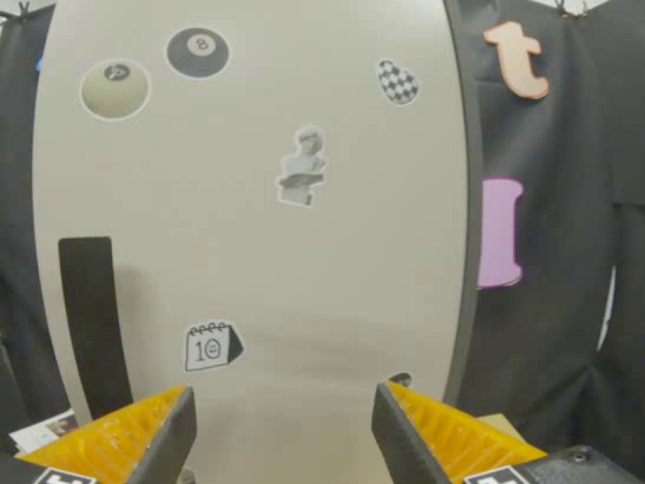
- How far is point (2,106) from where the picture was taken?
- Point (2,106) sits about 742 millimeters away.
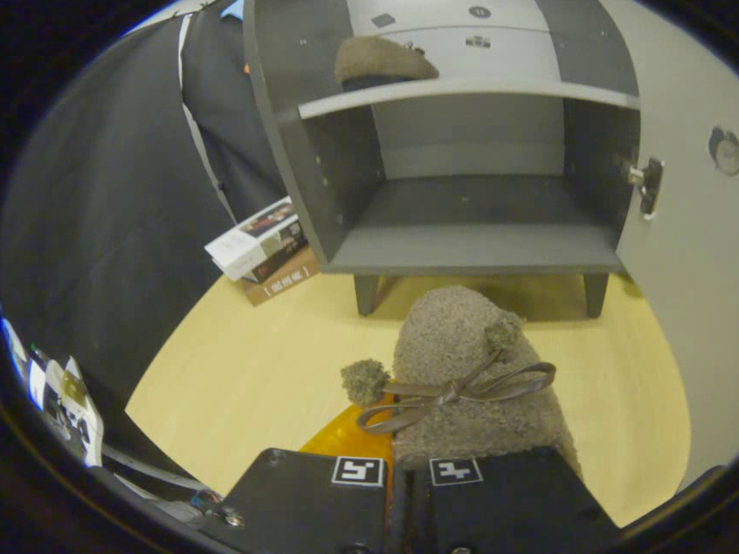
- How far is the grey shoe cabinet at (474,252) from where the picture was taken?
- The grey shoe cabinet at (474,252) sits about 291 millimeters away.
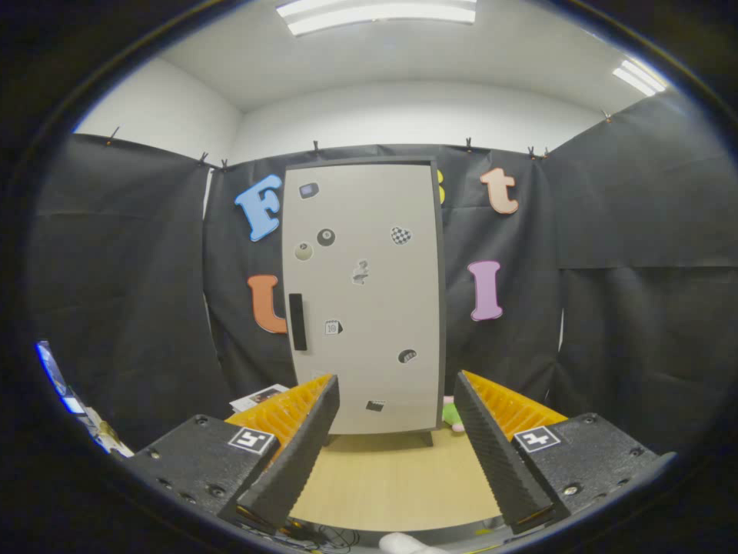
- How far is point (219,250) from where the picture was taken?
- Point (219,250) sits about 1124 millimeters away.
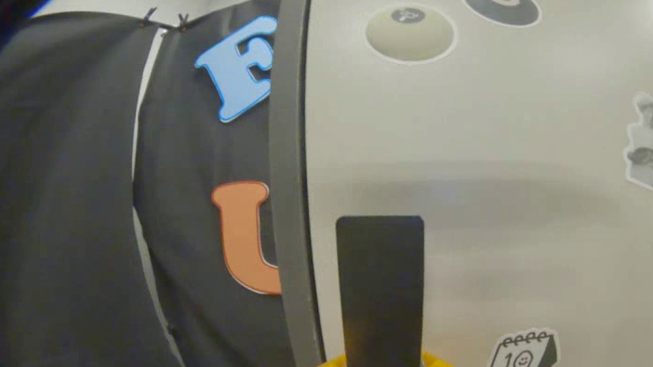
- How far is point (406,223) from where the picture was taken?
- Point (406,223) sits about 99 millimeters away.
